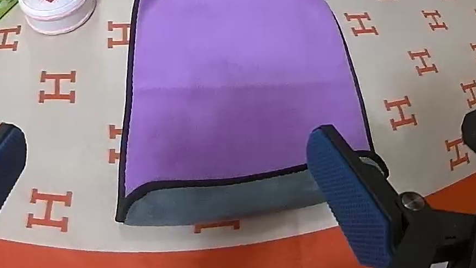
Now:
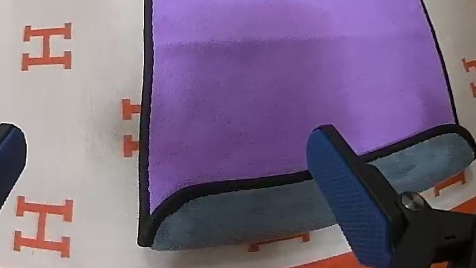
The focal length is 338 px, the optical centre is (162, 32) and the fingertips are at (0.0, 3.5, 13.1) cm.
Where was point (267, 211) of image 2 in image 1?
[208, 203]
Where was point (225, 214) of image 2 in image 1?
[176, 203]
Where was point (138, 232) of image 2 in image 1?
[116, 213]
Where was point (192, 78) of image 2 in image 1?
[155, 111]
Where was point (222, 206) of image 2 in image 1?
[174, 197]
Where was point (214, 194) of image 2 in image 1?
[168, 188]
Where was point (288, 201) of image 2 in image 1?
[224, 197]
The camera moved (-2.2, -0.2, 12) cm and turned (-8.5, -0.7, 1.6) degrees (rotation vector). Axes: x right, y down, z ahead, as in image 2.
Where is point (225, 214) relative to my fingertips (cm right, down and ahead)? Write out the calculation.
In image 1: (176, 203)
Lens distortion: significant, but it mostly cancels in the depth
Without the rotation = (176, 203) rotated by (8.5, 0.7, -1.6) degrees = (183, 144)
Shift in y = 144 - 214 = -70 px
Pixels from centre = 144 - 32 = 112 px
Depth = (focal length × move down - pixels from centre × move ahead) / shift = (338 × (-0.2) - 112 × 12) / (-70) = (-67.6 - 1344) / (-70) = -1411.6 / (-70) = 20.2 cm
Right of the camera ≈ 4.2 cm
Down from the camera ≈ 12.4 cm
Offset = (right, down, depth) - fingertips = (4.2, 12.4, 20.2) - (0.0, 3.5, 13.1) = (4.2, 8.9, 7.1) cm
Would closing now pinch that exact spot? no
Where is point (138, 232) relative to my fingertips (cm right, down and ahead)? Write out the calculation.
In image 1: (116, 213)
Lens distortion: significant, but it mostly cancels in the depth
Without the rotation = (116, 213) rotated by (8.5, 0.7, -1.6) degrees = (127, 154)
Shift in y = 154 - 232 = -78 px
Pixels from centre = 154 - 32 = 122 px
Depth = (focal length × move down - pixels from centre × move ahead) / shift = (338 × (-0.2) - 122 × 12) / (-78) = (-67.6 - 1464) / (-78) = -1531.6 / (-78) = 19.6 cm
Right of the camera ≈ -1.6 cm
Down from the camera ≈ 13.3 cm
Offset = (right, down, depth) - fingertips = (-1.6, 13.3, 19.6) - (0.0, 3.5, 13.1) = (-1.6, 9.8, 6.5) cm
Would closing now pinch that exact spot? no
